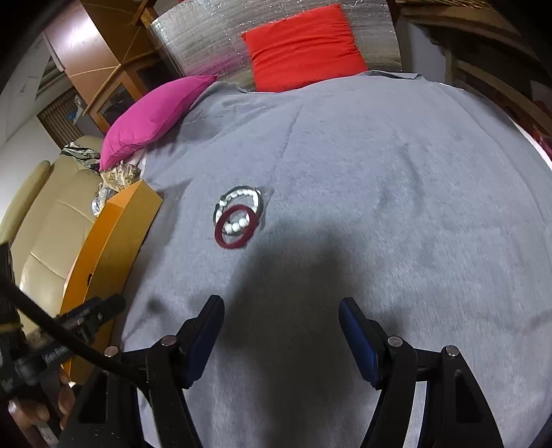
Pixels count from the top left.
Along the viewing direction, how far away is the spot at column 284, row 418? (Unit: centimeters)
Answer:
The depth is 11.2 centimeters.
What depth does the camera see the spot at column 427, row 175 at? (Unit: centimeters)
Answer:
17.5 centimeters, roughly.
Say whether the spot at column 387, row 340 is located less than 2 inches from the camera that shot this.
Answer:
no
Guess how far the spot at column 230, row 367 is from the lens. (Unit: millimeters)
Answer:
I'd estimate 147 millimeters.
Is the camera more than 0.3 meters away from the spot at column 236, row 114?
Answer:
yes
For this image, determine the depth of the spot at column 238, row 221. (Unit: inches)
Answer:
Approximately 9.0 inches.
